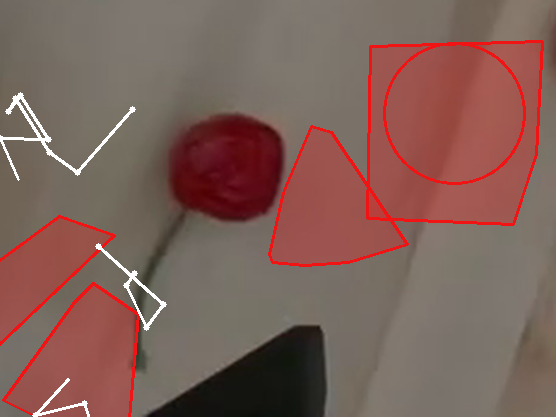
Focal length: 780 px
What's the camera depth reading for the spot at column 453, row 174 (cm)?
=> 21.4 cm.
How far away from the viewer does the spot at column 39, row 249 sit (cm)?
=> 18.3 cm.
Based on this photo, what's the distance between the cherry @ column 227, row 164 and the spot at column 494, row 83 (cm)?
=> 8.6 cm.
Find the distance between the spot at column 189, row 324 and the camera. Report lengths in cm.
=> 19.6 cm.
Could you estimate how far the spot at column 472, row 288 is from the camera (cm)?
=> 22.1 cm.
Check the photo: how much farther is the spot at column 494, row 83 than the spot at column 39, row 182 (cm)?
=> 3.3 cm.
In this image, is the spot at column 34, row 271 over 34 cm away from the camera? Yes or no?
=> No.
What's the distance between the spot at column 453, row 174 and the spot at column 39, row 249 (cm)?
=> 10.5 cm.
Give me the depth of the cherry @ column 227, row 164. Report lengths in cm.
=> 17.4 cm.
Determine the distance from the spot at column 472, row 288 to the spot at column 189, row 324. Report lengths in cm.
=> 8.1 cm.
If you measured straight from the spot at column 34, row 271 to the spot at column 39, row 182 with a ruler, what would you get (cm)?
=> 1.9 cm.
